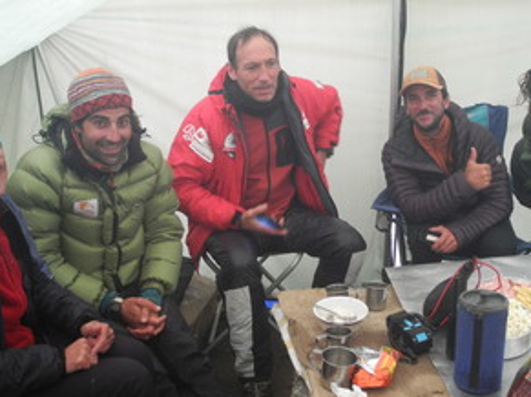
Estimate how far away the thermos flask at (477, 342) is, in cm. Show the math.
Endpoints: (484, 290), (474, 395)
Physical size: about 24.3 cm
Size in the image = sqrt((484 - 474)^2 + (395 - 290)^2) = 105 px
Focal length: about 660 px
Distance = focal length * physical size / size in the image = 660 * 24.3 / 105 = 152.7 cm
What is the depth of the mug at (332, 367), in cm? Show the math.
Endpoints: (312, 360), (357, 360)
Physical size: about 10.7 cm
Size in the image = 357 - 312 = 45 px
Distance = focal length * physical size / size in the image = 660 * 10.7 / 45 = 156.9 cm
